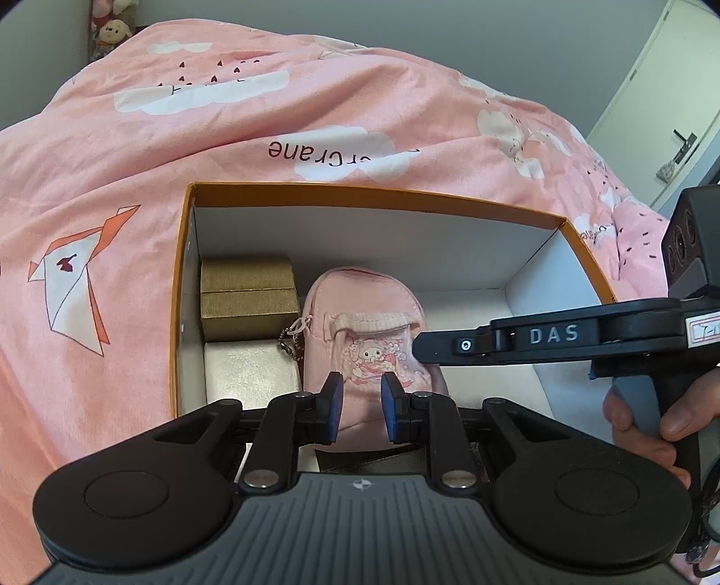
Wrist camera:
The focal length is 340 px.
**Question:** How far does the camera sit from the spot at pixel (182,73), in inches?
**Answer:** around 16.0 inches

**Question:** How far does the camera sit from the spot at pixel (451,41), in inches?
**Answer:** around 55.6 inches

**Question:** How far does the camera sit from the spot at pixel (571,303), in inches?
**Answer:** around 10.2 inches

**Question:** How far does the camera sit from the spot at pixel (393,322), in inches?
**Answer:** around 8.0 inches

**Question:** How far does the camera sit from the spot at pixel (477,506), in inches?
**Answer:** around 2.0 inches

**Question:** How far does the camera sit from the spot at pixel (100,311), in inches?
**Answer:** around 7.0 inches

